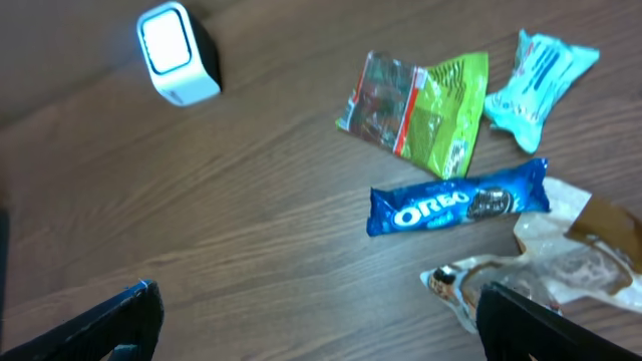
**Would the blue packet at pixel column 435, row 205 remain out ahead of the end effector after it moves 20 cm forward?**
yes

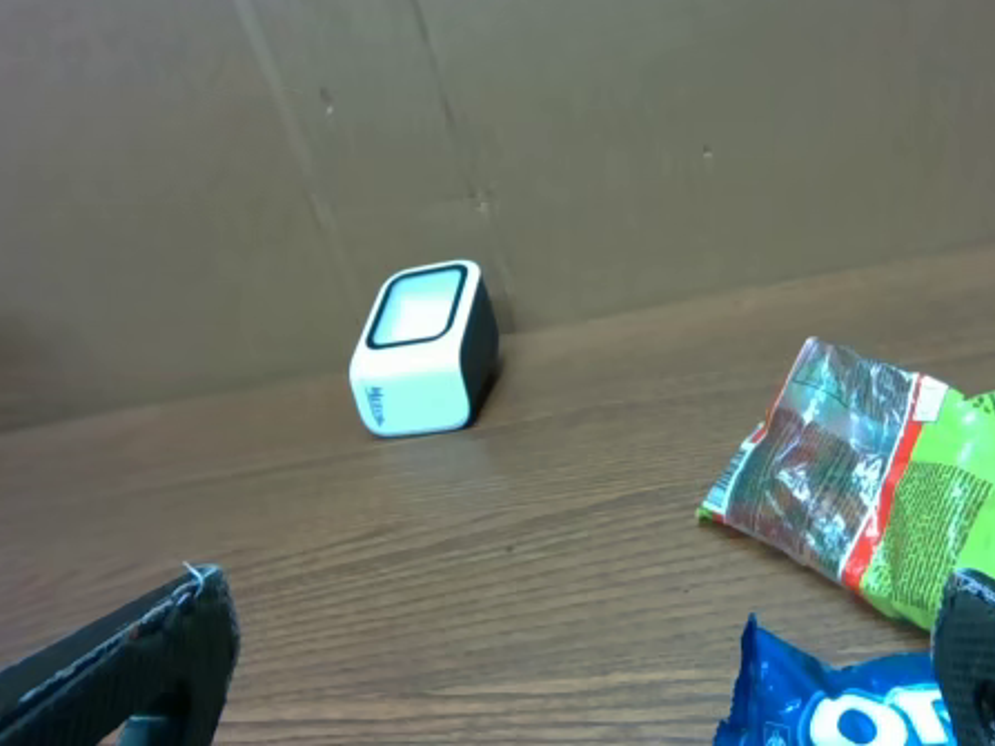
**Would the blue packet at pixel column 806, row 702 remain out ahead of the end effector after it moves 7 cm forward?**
yes

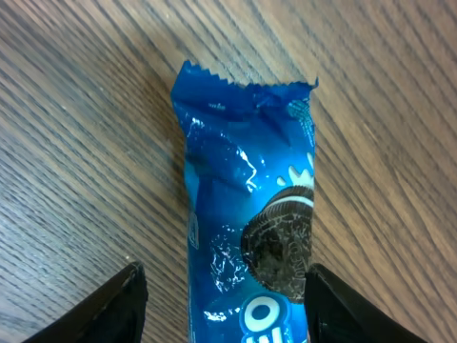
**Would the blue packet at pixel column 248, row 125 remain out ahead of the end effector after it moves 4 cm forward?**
no

